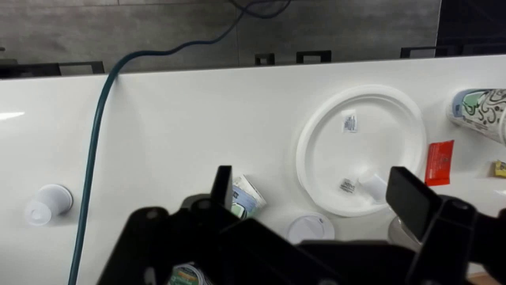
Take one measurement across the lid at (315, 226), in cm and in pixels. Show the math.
Physical size ≈ 8.0 cm
Edges: (287, 230), (333, 225)
Size in the image = √((333 - 287)² + (230 - 225)²) = 46 px
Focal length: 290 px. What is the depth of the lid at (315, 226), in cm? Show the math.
Distance = focal length × physical size / size in the image = 290 × 8.0 / 46 = 50.4 cm
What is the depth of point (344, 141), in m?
0.481
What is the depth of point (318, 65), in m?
0.441
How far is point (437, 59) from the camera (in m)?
0.461
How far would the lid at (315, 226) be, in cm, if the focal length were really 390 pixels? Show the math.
Distance = focal length × physical size / size in the image = 390 × 8.0 / 46 = 67.8 cm
